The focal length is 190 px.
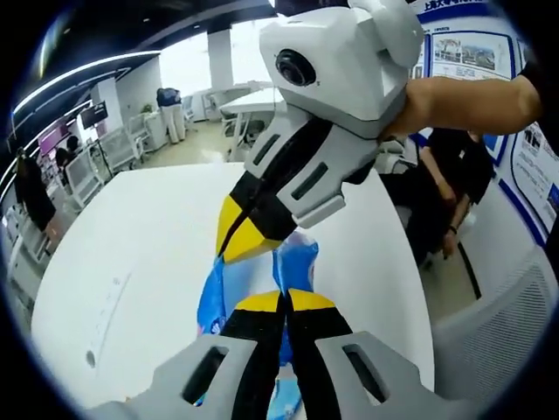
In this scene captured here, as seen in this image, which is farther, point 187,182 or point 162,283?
point 187,182

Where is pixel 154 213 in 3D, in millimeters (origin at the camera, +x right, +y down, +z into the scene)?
(-359, 13, 408)

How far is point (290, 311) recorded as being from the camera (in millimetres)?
90

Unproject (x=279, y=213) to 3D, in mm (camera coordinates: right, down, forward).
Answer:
(-4, 3, 108)

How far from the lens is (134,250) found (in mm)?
311

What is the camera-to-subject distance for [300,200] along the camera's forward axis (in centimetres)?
10.3

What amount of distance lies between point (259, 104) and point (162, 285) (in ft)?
6.045

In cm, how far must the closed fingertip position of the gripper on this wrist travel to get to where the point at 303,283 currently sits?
1.6

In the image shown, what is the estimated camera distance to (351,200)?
41.9cm

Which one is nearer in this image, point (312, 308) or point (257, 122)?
point (312, 308)

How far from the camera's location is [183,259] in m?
0.305

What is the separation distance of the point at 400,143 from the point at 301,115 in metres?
1.921

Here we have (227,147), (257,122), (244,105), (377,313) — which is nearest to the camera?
(377,313)

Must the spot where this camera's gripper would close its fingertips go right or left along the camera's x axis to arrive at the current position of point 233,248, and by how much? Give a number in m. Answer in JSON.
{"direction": "left", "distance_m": 0.033}

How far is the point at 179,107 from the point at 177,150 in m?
0.978

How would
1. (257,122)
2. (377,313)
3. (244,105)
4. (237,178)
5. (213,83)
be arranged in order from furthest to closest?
(213,83) → (257,122) → (244,105) → (237,178) → (377,313)

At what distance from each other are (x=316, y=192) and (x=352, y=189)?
386 millimetres

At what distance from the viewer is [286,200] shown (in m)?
0.107

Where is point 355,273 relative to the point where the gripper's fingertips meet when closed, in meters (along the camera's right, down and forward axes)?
(0.116, 0.058, 0.154)

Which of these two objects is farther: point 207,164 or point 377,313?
point 207,164

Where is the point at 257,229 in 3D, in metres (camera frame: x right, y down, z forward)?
(-0.018, 0.013, 0.110)

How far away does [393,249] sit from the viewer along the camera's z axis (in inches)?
12.06

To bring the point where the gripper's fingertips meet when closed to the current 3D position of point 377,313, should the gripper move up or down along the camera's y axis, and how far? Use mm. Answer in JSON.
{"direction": "down", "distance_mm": 108}

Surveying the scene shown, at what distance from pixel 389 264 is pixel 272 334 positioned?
0.297 m

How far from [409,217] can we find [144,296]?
1007mm

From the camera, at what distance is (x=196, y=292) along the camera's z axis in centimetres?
25.6

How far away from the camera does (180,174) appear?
55.2cm
